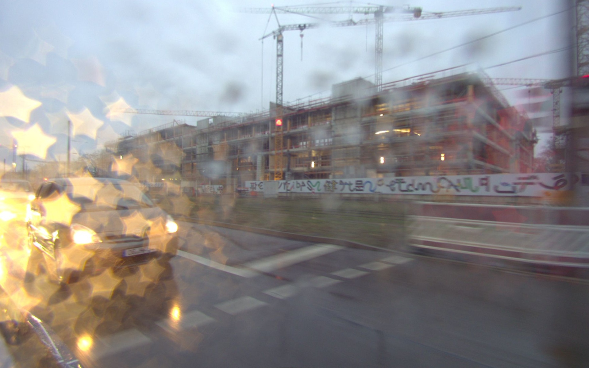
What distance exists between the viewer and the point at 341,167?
52899mm

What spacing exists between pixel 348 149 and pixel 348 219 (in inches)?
1588

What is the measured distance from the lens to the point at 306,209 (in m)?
20.7

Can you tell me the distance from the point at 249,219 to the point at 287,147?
5031 cm

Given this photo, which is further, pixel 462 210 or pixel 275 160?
pixel 275 160

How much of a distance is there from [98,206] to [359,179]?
37.8 m

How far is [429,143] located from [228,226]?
42750 mm

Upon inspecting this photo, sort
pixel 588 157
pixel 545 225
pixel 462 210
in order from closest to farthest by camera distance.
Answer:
pixel 588 157, pixel 545 225, pixel 462 210

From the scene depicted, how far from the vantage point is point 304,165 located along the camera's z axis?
58.7m

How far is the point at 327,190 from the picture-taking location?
152ft

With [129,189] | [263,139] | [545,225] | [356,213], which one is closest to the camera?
[545,225]

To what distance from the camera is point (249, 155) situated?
69537 millimetres

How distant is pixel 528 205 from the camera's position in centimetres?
517

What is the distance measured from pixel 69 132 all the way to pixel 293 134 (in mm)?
36116

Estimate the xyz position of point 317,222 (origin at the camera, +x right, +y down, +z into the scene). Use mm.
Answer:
(1048, 1439, 11519)

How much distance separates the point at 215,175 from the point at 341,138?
38.6 metres

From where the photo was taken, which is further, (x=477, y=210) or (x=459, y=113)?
(x=459, y=113)

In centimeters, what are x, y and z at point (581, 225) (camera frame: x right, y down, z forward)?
(463, 66, 485)

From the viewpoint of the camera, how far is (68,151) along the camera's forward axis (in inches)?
1560

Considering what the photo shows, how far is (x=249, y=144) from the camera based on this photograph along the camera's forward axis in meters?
73.4

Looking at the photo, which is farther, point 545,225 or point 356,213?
point 356,213

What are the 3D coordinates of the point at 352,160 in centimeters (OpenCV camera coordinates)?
(1057, -362, 5147)

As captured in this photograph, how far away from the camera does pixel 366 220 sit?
1232cm
